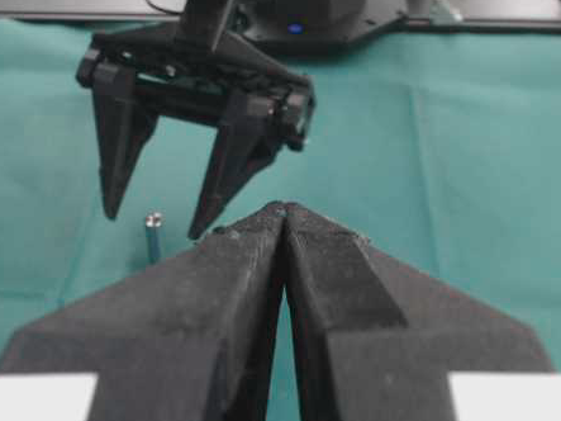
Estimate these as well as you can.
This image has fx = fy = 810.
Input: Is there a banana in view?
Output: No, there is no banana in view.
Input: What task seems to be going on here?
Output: Grasping a small metal rod
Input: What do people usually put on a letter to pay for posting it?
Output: A postage stamp
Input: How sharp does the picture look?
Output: Slightly soft and blurry
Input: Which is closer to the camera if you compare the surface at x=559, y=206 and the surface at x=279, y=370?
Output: surface at x=279, y=370
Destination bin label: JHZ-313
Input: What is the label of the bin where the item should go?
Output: JHZ-313
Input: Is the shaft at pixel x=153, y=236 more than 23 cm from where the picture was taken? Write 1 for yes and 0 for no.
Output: 1
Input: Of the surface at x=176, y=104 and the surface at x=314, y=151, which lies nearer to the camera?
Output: surface at x=176, y=104
